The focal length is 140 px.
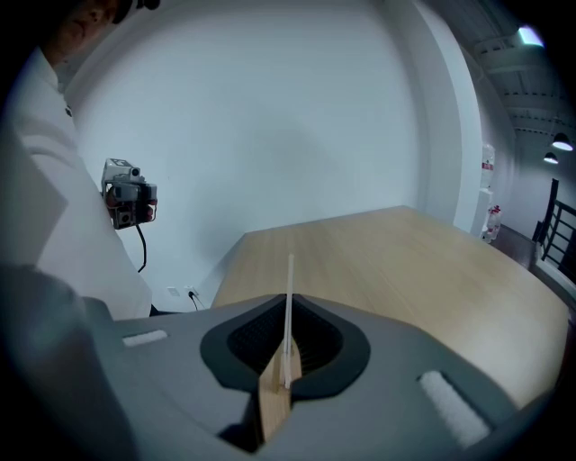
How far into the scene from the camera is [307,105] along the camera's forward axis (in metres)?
0.500

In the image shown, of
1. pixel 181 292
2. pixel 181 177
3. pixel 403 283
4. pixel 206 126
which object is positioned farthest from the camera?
pixel 181 292

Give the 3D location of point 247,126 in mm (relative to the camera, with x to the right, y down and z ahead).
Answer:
(-186, -471, 520)

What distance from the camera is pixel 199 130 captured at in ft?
1.630

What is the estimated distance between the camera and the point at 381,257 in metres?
0.363

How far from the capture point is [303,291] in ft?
1.029

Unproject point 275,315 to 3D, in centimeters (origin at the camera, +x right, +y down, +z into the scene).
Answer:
(-1.0, 6.5, 9.2)

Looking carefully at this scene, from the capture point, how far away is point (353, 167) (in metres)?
0.626

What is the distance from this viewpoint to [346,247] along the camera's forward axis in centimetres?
44.9

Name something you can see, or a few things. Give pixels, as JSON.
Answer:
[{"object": "card", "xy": [289, 279]}]

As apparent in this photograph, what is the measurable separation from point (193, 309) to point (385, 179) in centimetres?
172.1

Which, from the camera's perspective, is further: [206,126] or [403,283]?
[206,126]

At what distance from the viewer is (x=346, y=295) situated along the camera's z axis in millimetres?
280

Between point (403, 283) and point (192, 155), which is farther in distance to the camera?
point (192, 155)

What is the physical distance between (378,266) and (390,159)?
65.8 centimetres

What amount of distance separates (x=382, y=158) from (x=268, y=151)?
61.4 centimetres

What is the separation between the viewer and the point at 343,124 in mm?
541

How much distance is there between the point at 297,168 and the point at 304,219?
0.258 meters
